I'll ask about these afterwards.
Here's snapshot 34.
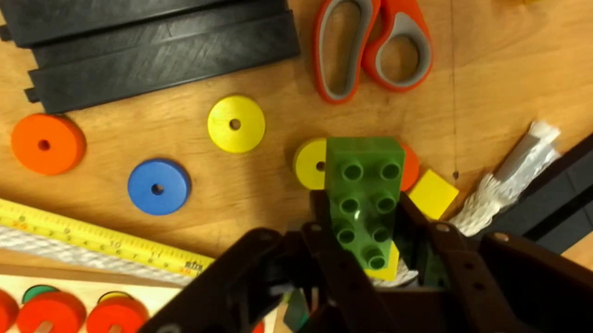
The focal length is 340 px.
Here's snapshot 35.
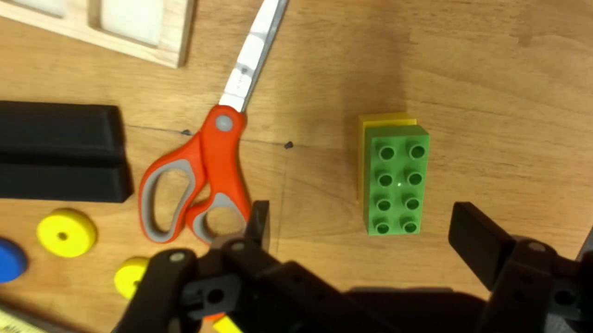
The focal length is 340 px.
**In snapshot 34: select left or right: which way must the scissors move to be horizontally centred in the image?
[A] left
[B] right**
[A]

